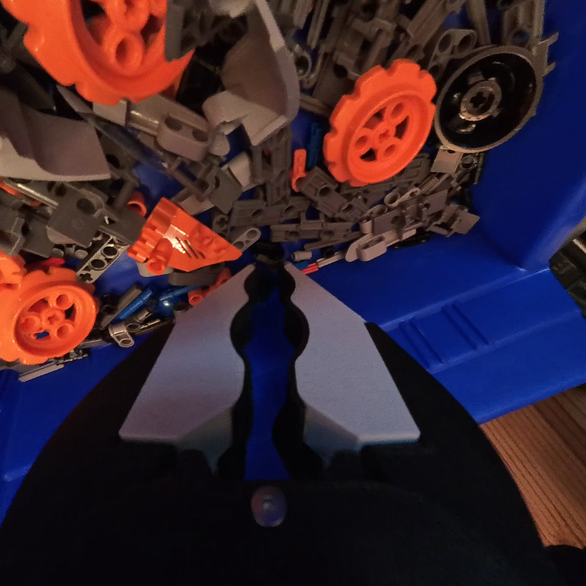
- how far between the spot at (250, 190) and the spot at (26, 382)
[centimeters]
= 15.5
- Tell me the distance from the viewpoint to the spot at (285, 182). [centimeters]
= 11.7
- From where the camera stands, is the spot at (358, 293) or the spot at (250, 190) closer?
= spot at (250, 190)
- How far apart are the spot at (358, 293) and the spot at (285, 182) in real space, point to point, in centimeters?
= 7.4
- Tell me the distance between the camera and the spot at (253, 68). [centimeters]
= 7.6
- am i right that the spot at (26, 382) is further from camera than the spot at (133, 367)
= yes
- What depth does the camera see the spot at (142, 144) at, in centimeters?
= 9.0
